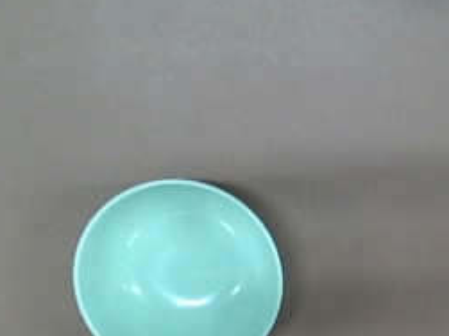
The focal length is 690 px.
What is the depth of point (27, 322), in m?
0.512
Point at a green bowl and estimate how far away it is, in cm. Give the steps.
Pixel: (177, 274)
Opposite edges: (74, 279), (281, 279)
Size in pixels = 281 - 74 = 207 px
Actual size ≈ 13.6 cm
Depth = focal length · actual size / size in pixels = 690 · 13.6 / 207 = 45.3 cm
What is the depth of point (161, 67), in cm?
46.6
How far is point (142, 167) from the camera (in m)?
0.484
